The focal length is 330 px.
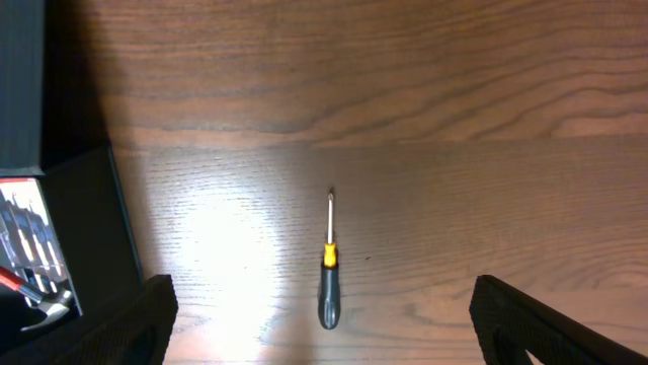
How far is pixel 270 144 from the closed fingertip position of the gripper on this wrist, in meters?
0.208

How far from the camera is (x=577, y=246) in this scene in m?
0.347

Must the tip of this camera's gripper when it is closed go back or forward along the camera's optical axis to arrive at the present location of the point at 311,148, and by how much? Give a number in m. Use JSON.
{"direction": "forward", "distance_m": 0.196}

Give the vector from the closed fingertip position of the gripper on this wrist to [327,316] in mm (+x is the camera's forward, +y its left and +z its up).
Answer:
(238, -7, -103)

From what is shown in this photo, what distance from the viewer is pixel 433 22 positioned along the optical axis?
0.262 m

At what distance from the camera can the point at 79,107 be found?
26.5cm

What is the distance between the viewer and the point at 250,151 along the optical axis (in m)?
0.288

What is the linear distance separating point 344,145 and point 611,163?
26.3cm

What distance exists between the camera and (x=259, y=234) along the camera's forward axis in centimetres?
31.6

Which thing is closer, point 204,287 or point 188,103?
point 188,103

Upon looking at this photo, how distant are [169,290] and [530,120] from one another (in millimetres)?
320

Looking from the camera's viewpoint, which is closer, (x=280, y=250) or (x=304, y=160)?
(x=304, y=160)

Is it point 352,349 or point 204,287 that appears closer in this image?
point 204,287

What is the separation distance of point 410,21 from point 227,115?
16.7 cm

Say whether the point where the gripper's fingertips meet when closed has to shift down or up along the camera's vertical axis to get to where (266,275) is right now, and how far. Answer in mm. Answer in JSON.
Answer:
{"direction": "down", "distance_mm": 60}

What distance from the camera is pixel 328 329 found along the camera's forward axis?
1.119ft

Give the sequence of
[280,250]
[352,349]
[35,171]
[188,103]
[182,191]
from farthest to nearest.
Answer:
[352,349], [280,250], [182,191], [188,103], [35,171]

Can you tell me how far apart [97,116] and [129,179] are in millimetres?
58

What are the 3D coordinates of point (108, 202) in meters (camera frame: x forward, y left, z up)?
(0.275, 0.179, -0.018)

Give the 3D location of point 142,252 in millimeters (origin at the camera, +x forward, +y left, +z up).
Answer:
(314, 172, -69)

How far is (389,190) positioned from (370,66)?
11.2 centimetres

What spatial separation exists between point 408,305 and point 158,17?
1.173 feet

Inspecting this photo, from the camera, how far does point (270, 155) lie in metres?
0.290

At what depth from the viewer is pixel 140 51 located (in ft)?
0.834

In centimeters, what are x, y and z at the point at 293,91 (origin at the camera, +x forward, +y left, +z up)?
(27.3, 2.3, 7.4)

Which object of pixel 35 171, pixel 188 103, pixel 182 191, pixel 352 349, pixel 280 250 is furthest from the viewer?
pixel 352 349

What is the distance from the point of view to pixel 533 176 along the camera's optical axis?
315 millimetres
